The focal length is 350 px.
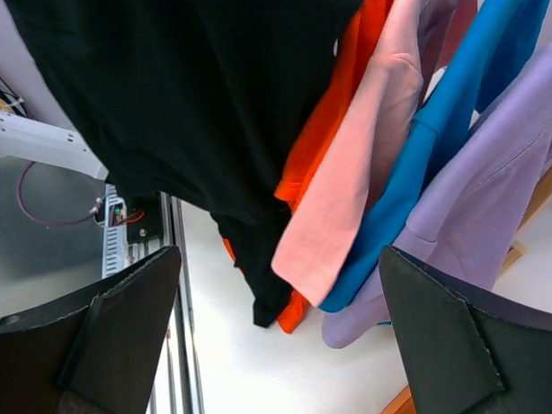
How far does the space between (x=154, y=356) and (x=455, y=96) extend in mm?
206

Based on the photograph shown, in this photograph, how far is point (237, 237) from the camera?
547 millimetres

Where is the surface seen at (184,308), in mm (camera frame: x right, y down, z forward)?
(-156, 173, 603)

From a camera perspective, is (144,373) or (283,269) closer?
(144,373)

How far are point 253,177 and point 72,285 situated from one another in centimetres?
51.6

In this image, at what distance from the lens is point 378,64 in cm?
21.8

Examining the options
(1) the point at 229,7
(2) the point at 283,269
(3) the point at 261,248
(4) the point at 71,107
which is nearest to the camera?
(1) the point at 229,7

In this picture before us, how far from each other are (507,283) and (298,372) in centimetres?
37.4

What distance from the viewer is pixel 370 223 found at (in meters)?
0.24

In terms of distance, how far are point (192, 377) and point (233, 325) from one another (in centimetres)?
9.7

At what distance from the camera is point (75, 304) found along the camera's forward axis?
0.284 ft

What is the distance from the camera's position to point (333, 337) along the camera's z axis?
0.34 m

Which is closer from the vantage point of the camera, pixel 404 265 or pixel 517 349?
pixel 517 349

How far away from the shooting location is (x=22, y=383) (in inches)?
2.41

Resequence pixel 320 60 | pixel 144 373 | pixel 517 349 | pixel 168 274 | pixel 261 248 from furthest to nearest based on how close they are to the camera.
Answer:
pixel 261 248
pixel 320 60
pixel 168 274
pixel 144 373
pixel 517 349

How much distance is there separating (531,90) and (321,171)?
0.410 ft

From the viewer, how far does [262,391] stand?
517 millimetres

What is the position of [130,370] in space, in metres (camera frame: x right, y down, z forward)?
(-0.042, 0.048, 0.102)

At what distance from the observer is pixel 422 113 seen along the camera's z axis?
21.8 cm

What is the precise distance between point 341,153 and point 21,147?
54.2 centimetres

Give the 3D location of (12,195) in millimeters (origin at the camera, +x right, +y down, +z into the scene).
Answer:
(-589, -25, 789)

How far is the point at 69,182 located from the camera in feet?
2.61
